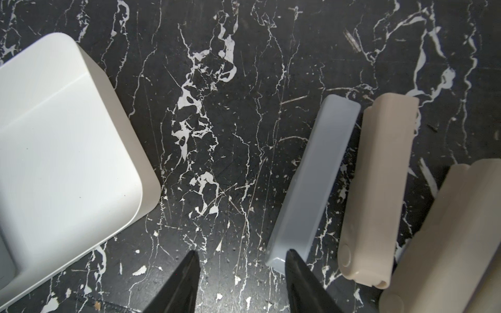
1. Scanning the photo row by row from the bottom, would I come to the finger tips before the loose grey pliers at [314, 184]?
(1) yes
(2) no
1
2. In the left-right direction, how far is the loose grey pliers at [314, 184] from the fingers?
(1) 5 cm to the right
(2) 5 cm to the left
1
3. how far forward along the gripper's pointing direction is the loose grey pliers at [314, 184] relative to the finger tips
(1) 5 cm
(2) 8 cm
1
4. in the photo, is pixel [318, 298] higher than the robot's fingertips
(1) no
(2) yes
1
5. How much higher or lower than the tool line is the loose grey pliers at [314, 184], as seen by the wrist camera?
1 cm up.
